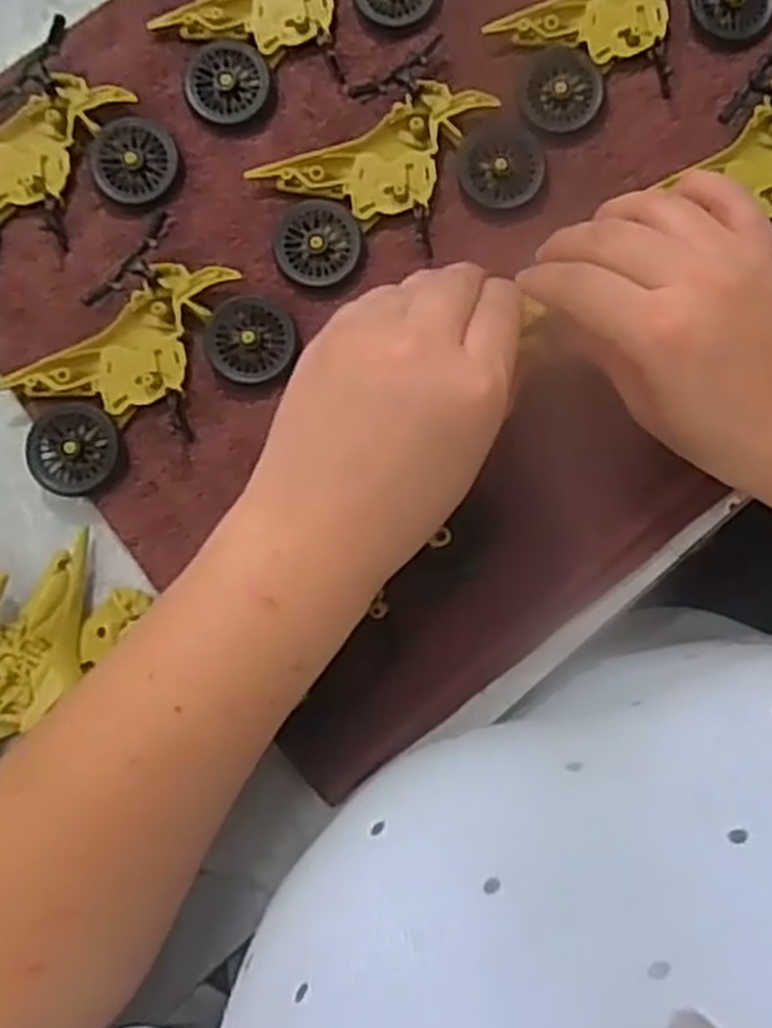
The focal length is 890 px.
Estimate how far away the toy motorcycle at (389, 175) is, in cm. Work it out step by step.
Opposite edges: (245, 174), (431, 252)
Real span ≈ 8.5 cm
Span in the image = √((431 − 245)² + (252 − 174)²) = 202 px
Distance from the camera = focal length × real span / span in the image = 890 × 8.5 / 202 = 37.5 cm
